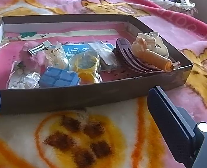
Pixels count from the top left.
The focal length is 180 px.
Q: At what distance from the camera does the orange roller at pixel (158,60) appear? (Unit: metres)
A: 0.246 metres
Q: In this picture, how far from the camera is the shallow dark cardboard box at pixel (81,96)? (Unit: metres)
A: 0.204 metres
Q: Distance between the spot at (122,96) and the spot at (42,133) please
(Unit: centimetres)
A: 10.7 centimetres
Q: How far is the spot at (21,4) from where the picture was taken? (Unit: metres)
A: 0.472 metres
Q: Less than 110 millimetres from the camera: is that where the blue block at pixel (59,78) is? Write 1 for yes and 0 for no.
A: 0
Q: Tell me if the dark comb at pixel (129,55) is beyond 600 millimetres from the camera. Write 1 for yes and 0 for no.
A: 0
